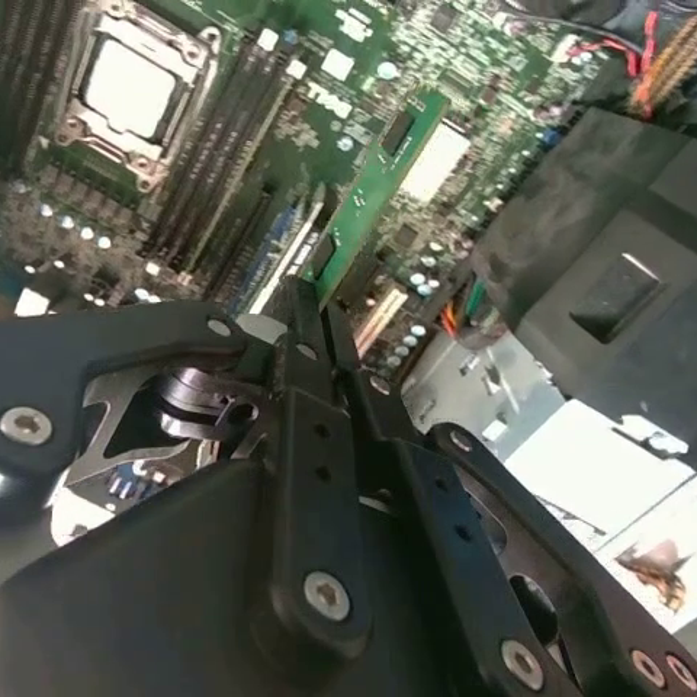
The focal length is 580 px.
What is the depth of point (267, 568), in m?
0.068
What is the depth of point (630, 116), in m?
0.261
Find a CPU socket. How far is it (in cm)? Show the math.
Pixel: (143, 83)
Endpoints: (78, 66), (198, 117)
Size in the image = sqrt((198 - 78)**2 + (117 - 66)**2) = 130 px
Actual size ~ 7.3 cm
Depth = focal length * actual size / size in the image = 580 * 7.3 / 130 = 32.6 cm
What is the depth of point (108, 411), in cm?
9.9
